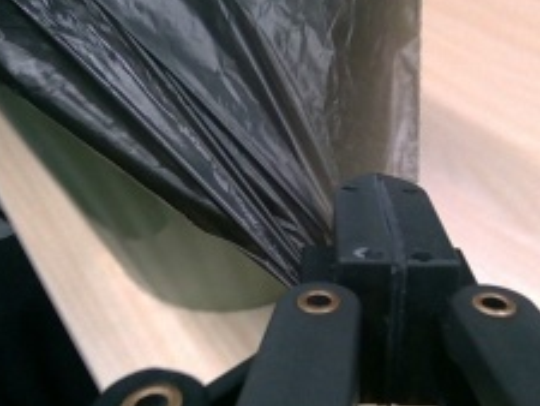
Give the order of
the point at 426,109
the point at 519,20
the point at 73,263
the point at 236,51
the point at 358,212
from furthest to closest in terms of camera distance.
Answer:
the point at 519,20
the point at 426,109
the point at 73,263
the point at 236,51
the point at 358,212

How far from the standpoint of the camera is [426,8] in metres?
0.480

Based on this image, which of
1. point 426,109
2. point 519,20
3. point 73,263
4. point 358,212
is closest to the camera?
point 358,212

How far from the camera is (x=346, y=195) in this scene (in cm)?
10.6

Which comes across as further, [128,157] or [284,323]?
[128,157]

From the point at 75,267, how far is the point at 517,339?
298 millimetres

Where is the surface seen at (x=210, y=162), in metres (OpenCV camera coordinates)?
(-0.014, -0.010, 0.128)

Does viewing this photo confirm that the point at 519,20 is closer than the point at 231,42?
No

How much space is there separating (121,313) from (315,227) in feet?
0.653

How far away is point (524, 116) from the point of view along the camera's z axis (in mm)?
363

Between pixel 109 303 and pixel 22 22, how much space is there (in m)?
0.203

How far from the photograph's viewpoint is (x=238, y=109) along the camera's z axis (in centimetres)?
13.8

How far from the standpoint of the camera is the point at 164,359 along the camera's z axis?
10.80 inches

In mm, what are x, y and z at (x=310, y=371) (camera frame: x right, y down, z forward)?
(5, 18, 58)

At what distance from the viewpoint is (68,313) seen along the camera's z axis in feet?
0.985

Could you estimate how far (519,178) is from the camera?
32.4 centimetres

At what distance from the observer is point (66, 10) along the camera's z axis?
0.131m

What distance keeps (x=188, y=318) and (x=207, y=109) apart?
0.177 meters

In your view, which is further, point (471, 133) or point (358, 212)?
point (471, 133)

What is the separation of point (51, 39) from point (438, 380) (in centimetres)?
11.0

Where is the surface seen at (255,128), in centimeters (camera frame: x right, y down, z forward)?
(-0.3, -2.0, 13.7)

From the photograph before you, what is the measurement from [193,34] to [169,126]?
32 millimetres

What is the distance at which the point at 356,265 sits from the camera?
3.06 inches
